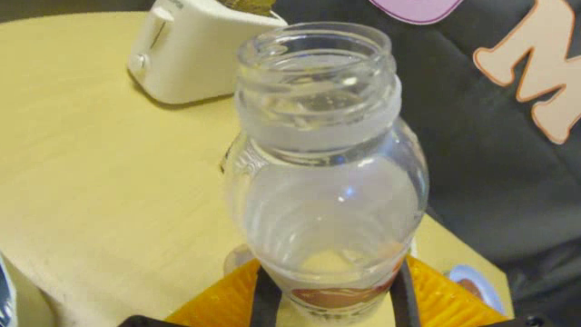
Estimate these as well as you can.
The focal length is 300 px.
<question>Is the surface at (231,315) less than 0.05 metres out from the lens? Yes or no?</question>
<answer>no</answer>
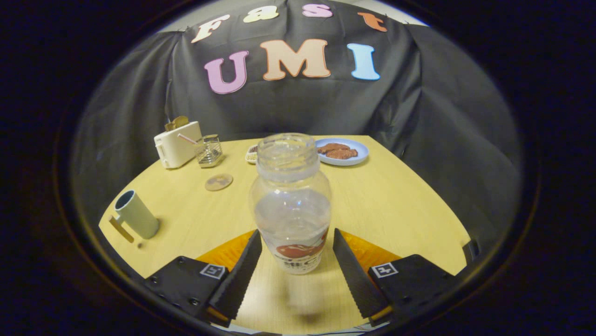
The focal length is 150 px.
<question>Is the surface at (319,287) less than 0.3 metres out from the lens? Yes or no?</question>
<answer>yes</answer>
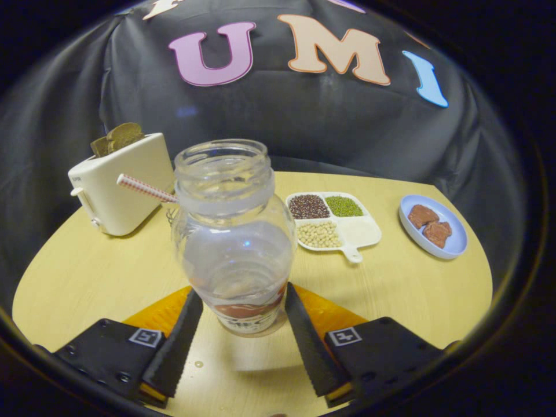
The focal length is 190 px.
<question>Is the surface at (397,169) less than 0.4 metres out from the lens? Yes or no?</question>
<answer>no</answer>
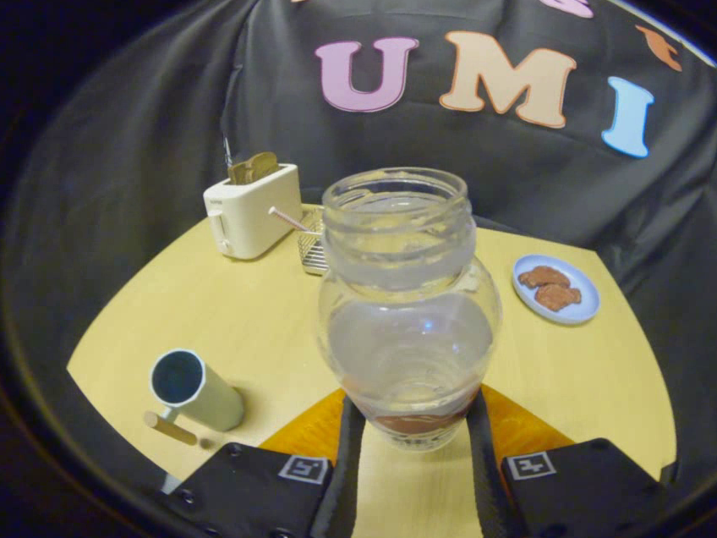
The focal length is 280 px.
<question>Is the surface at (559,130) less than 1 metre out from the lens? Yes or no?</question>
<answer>yes</answer>
